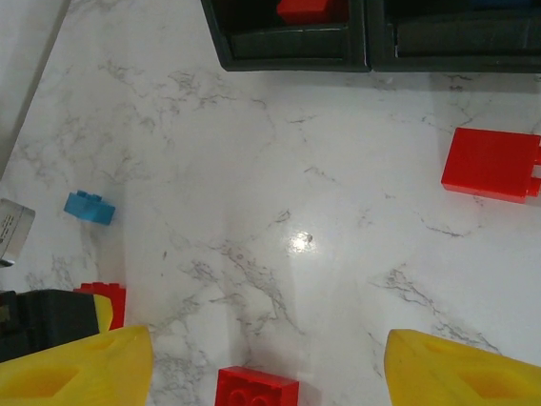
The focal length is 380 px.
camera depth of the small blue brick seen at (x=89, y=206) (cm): 34.6
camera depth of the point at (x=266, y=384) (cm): 21.7
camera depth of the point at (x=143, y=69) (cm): 39.6
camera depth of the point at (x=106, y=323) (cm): 28.1
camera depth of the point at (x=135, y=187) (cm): 35.7
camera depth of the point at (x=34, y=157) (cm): 48.1
